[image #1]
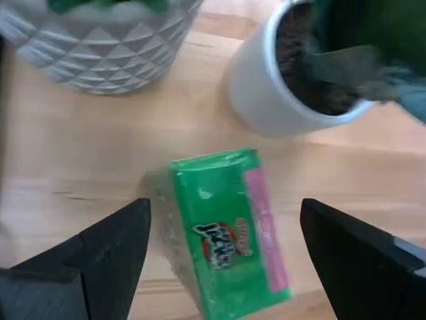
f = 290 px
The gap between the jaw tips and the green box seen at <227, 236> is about 1.8 cm.
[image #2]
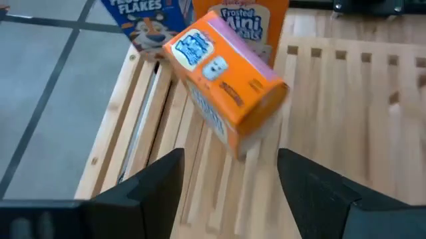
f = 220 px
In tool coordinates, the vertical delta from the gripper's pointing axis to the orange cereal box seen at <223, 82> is 3.5 cm up.
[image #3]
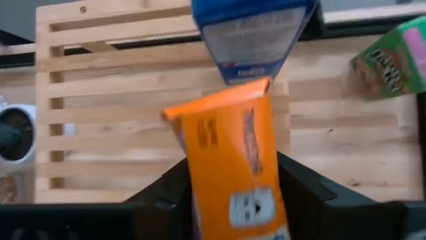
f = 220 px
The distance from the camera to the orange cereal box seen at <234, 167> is 6.8 cm.
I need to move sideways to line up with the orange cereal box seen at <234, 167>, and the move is 0.5 cm left.
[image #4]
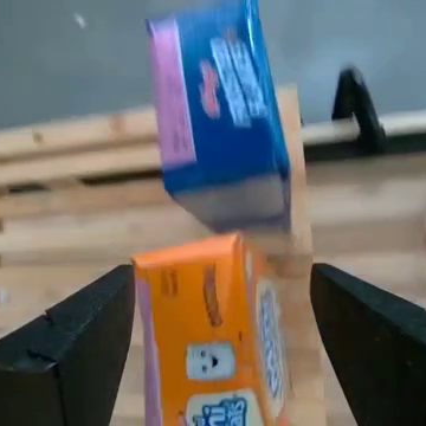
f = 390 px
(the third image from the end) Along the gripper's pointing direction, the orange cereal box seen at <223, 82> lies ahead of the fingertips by 2.1 cm.
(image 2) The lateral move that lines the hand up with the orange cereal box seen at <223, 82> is 0.5 cm left.
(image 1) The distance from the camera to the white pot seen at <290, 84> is 19.9 cm.
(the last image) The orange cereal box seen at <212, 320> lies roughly 1.3 cm from the fingertips.
